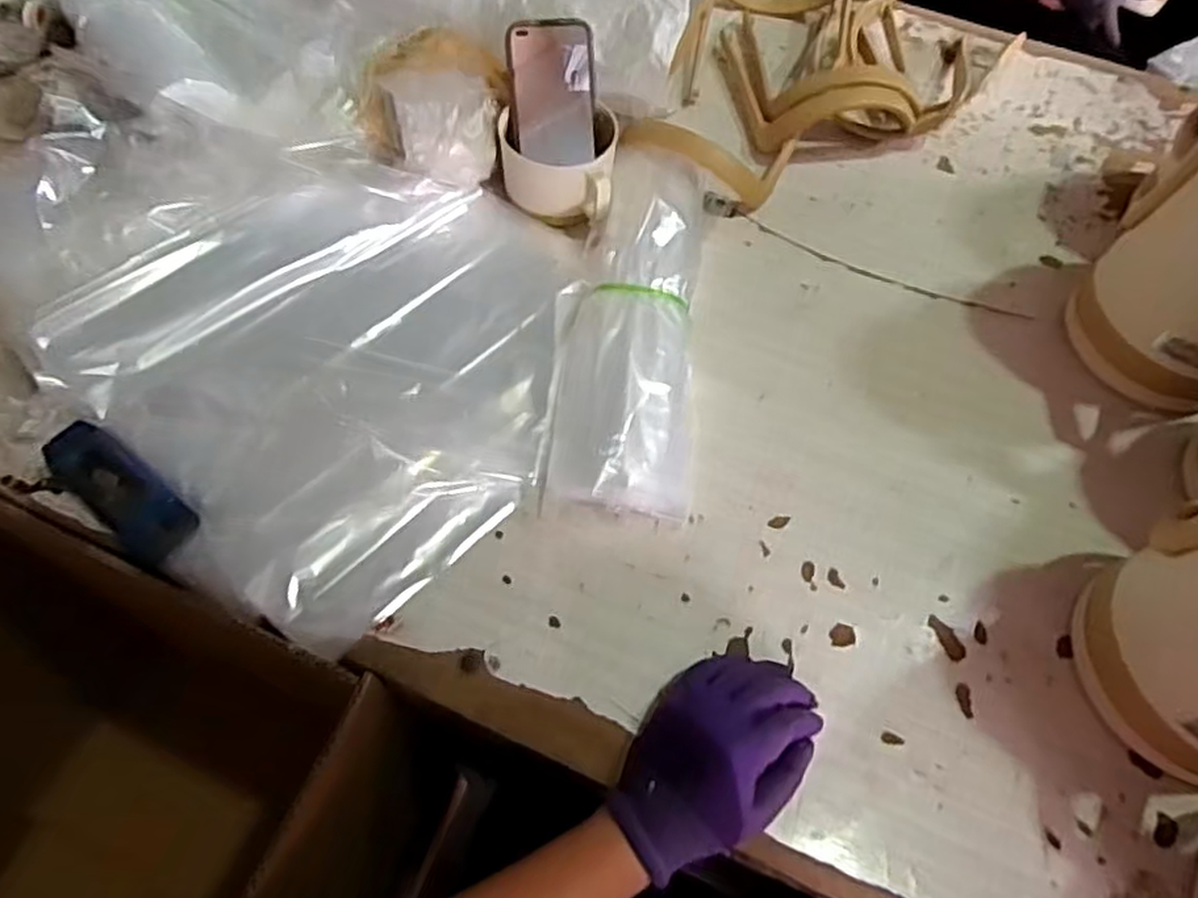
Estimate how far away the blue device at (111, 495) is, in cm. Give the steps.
Opposite edges: (57, 433), (179, 549)
True span: about 12.4 cm
Span in the image = sqrt((179 - 57)^2 + (549 - 433)^2) = 168 px
Focal length: about 790 px
Distance = focal length * true span / span in the image = 790 * 12.4 / 168 = 58.3 cm
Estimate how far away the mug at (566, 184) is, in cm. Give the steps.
Opposite edges: (496, 139), (618, 139)
True span: about 11.6 cm
Span in the image = 618 - 496 = 122 px
Distance = focal length * true span / span in the image = 790 * 11.6 / 122 = 75.1 cm
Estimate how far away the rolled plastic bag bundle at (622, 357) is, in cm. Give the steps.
Opposite edges: (648, 152), (610, 511)
True span: about 31.1 cm
Span in the image = sqrt((648 - 610)^2 + (511 - 152)^2) = 361 px
Distance = focal length * true span / span in the image = 790 * 31.1 / 361 = 68.1 cm
